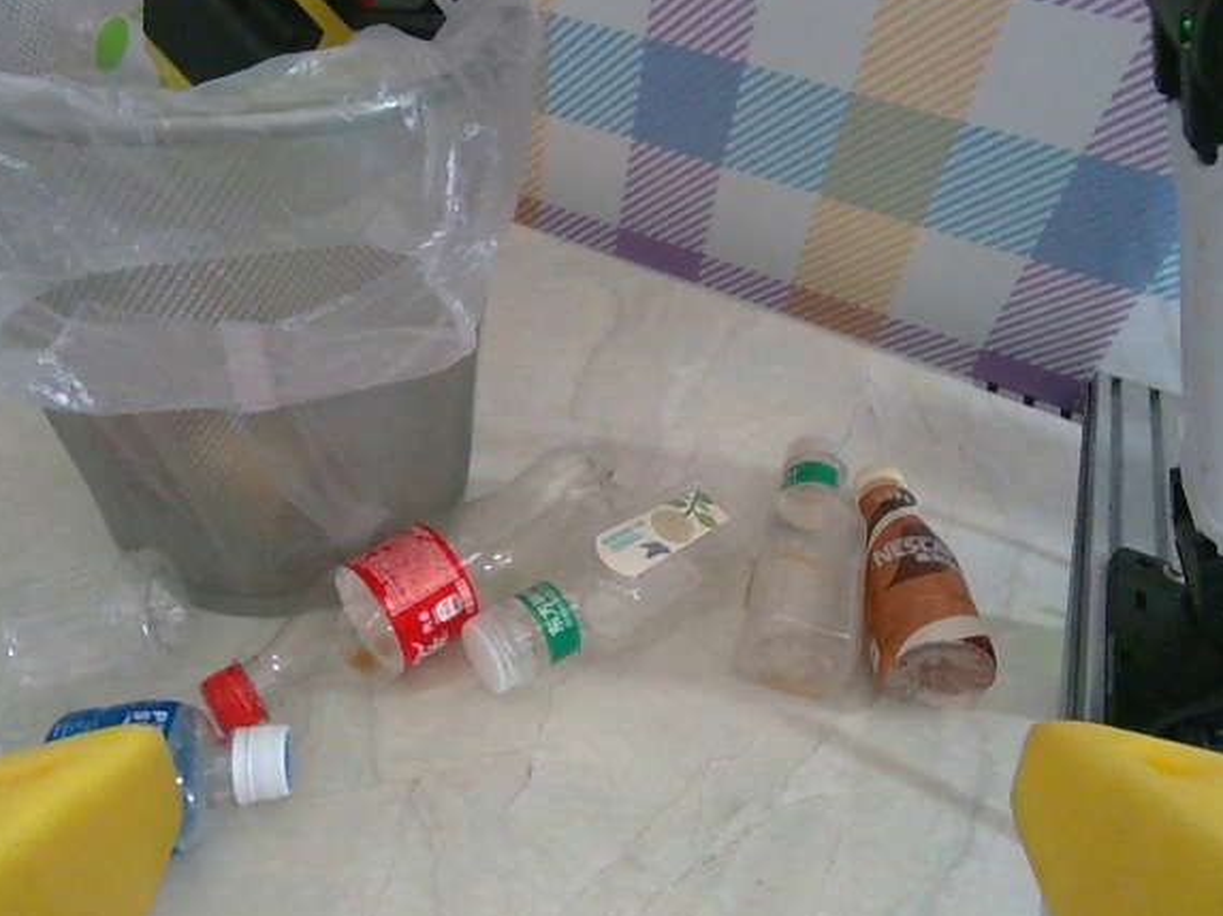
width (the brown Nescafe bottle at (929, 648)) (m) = 0.054
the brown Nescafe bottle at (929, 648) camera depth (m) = 0.411
